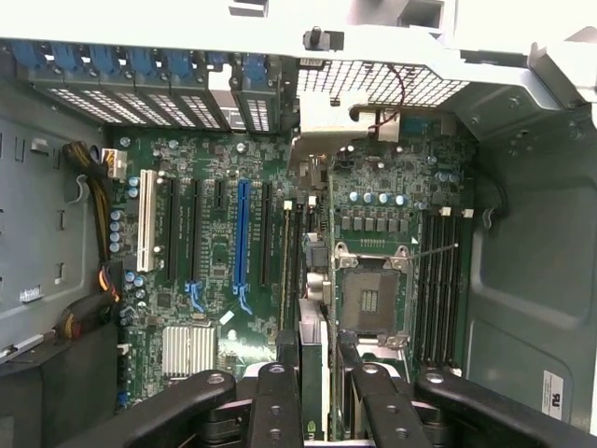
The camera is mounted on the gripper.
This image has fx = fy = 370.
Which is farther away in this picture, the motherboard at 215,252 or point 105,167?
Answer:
the motherboard at 215,252
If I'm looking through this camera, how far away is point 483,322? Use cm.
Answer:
about 31.2 centimetres
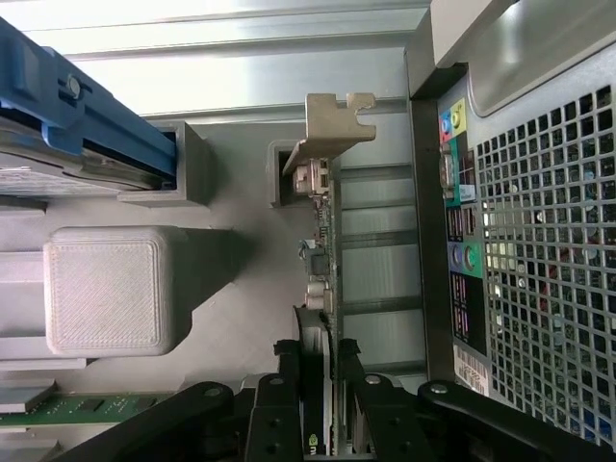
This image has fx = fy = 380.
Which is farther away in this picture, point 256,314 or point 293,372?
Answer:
point 256,314
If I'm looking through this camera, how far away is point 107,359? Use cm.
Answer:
about 21.9 centimetres
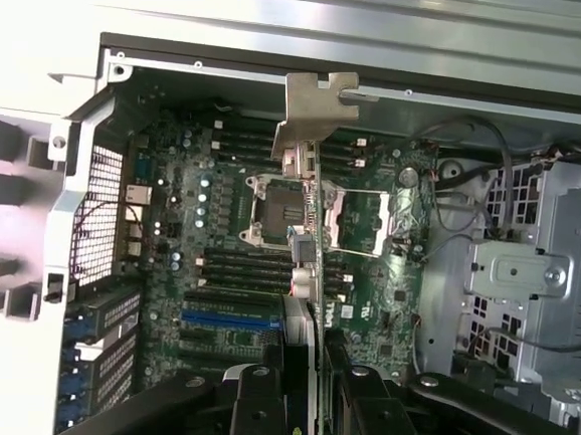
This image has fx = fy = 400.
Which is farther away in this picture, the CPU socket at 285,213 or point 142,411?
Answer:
the CPU socket at 285,213
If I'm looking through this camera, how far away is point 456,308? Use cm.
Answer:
about 42.9 centimetres
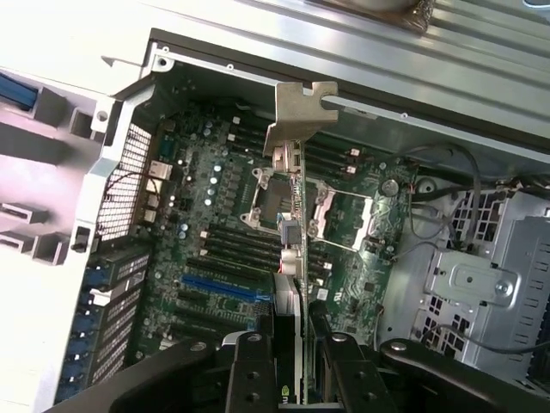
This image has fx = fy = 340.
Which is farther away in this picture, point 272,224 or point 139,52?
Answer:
point 272,224
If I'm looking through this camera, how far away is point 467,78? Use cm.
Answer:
about 44.0 centimetres
